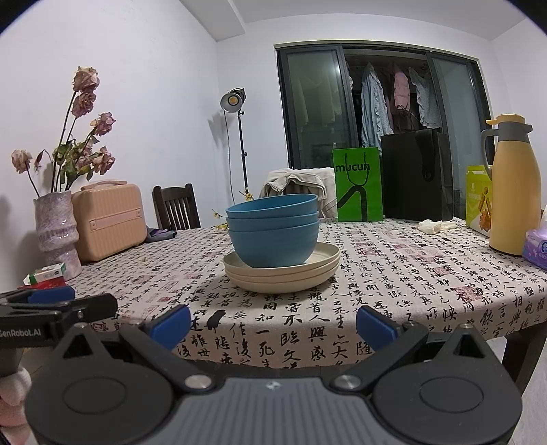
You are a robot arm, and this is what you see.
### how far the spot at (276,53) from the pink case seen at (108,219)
237 centimeters

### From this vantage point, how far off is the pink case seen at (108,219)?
72 centimeters

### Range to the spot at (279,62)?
209 centimeters

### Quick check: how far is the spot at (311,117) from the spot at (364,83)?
108 centimeters

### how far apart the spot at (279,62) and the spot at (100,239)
241 centimeters

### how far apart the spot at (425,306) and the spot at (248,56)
273 centimeters

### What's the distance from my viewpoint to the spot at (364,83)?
251 centimeters

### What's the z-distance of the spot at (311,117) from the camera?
226 centimeters

